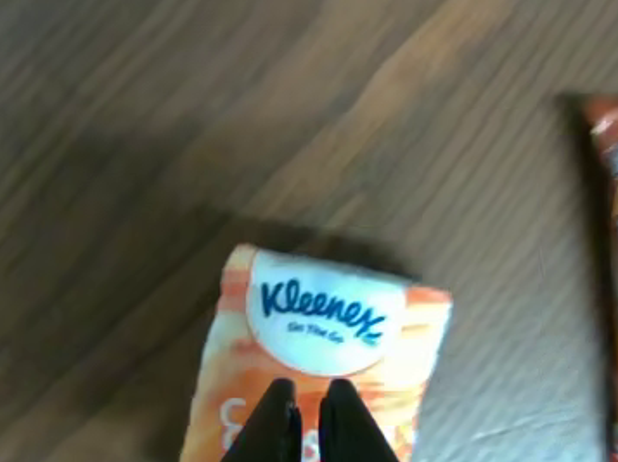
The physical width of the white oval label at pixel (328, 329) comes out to 0.034 m.
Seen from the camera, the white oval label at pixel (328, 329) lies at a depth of 0.122 m.
